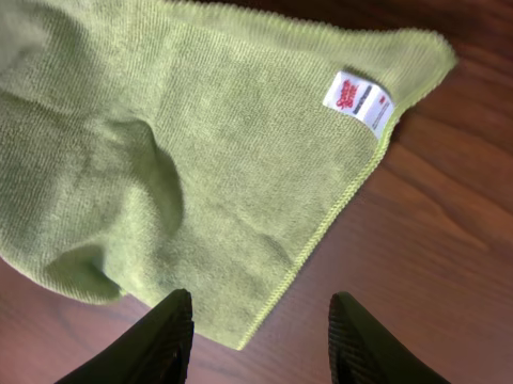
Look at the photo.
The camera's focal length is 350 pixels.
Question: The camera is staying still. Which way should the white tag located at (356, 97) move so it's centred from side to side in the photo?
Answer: left

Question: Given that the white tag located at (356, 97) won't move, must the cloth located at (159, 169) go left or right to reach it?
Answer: right

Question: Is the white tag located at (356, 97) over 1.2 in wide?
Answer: no

